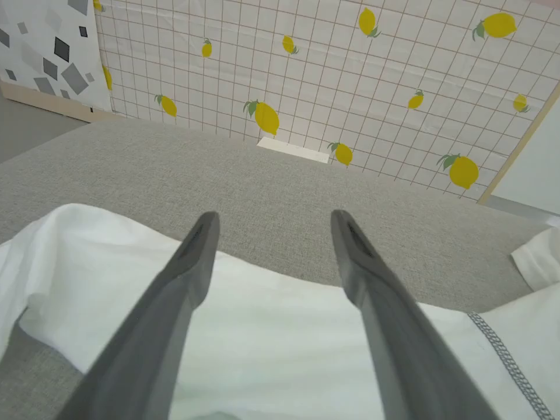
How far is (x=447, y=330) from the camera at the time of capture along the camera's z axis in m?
0.198

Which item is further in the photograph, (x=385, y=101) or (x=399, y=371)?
(x=385, y=101)

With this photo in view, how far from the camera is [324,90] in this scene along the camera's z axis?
2.597ft

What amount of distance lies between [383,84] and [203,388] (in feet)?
2.620

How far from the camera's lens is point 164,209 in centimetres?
25.0

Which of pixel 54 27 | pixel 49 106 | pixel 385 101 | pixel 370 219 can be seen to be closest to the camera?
pixel 370 219

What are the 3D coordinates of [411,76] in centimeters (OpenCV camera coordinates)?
(33.3, -34.1, 72.3)

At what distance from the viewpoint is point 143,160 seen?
313 millimetres

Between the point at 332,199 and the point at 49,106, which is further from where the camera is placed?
the point at 49,106

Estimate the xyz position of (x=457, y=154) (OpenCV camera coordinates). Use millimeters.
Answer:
(493, -155, 809)

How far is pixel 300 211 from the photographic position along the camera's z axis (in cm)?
27.8

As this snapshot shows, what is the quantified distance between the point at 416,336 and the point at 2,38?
1516 mm

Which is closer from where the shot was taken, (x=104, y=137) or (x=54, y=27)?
(x=104, y=137)

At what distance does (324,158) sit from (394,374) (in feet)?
2.762

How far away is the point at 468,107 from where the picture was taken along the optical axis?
0.733 metres

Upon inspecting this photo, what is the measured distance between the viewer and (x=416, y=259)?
0.825 ft

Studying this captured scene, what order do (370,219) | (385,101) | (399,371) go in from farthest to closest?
(385,101), (370,219), (399,371)

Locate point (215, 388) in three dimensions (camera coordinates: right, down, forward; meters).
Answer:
(-0.034, 0.093, 0.149)

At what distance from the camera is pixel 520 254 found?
0.279m

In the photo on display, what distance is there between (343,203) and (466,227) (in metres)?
0.133

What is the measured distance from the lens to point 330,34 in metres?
0.708

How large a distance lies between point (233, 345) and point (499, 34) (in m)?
0.847

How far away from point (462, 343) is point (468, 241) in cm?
13.0
